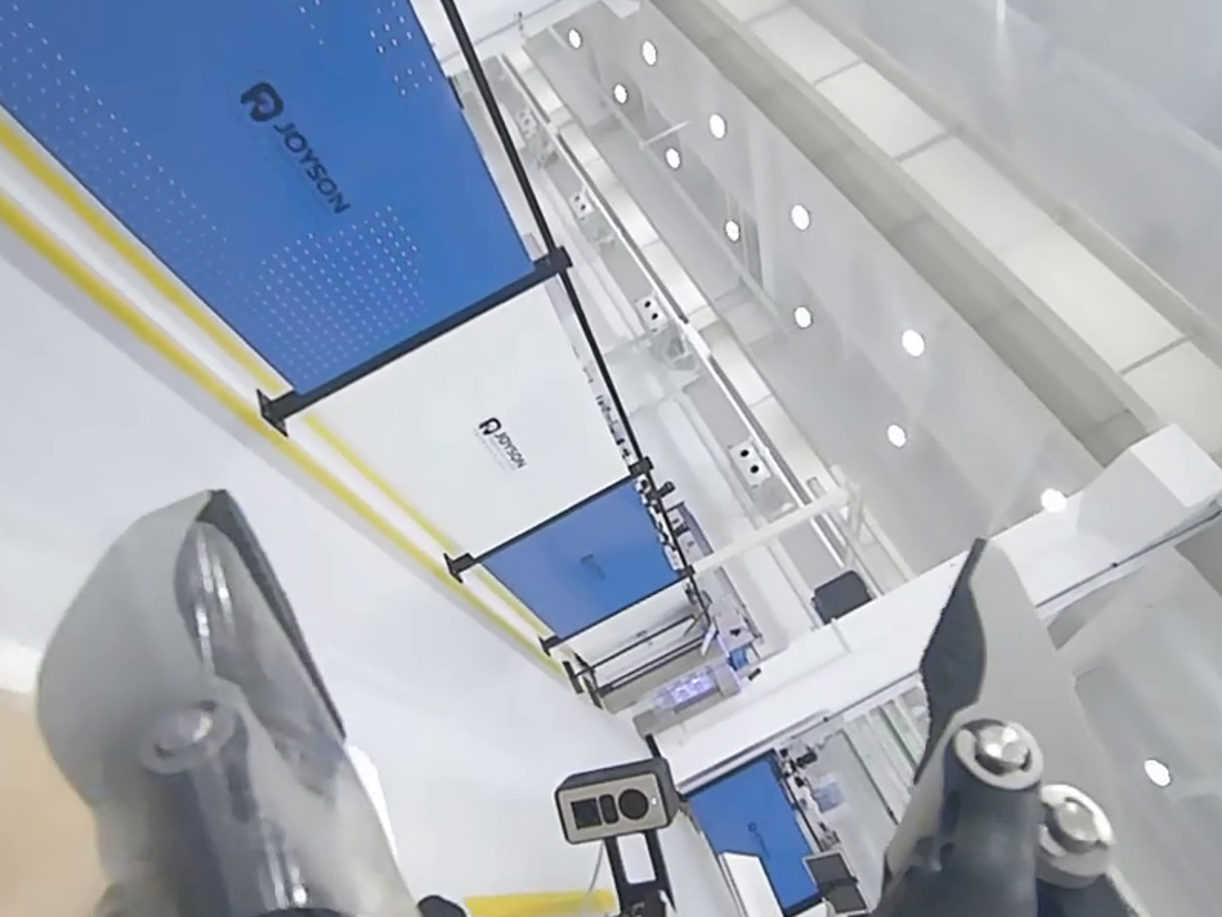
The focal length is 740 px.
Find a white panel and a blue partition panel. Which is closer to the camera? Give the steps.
White panel: at (472, 395), depth: about 287.5 cm
Blue partition panel: at (118, 42), depth: about 159.3 cm
Comparison: 159.3 < 287.5
Closer: blue partition panel
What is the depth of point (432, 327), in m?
2.535
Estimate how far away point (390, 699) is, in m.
2.460
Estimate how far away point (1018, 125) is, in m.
5.102
